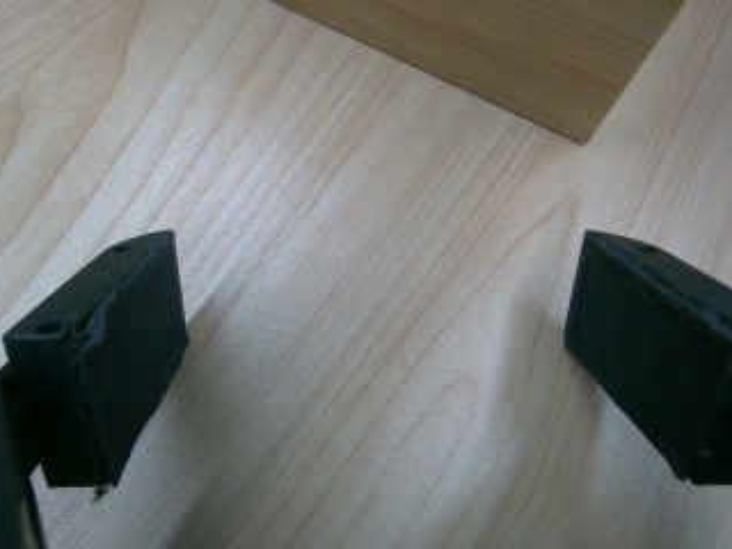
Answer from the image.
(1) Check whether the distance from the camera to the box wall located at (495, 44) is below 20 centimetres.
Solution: Yes.
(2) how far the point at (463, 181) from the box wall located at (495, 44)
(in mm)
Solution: I'd say 31 millimetres.
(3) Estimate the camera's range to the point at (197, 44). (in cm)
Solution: 13.3 centimetres or so.
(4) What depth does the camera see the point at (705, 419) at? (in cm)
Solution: Roughly 6.1 centimetres from the viewpoint.
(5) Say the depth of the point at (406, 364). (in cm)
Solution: 9.9 centimetres or so.
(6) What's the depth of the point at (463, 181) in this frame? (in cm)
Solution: Roughly 11.8 centimetres from the viewpoint.
